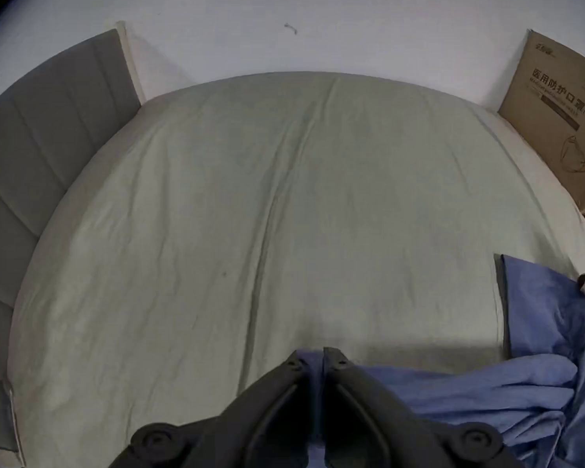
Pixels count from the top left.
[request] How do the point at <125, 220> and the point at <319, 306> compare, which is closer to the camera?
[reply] the point at <319, 306>
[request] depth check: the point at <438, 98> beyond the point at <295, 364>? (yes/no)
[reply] yes
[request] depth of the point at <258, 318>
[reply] 18.3 centimetres
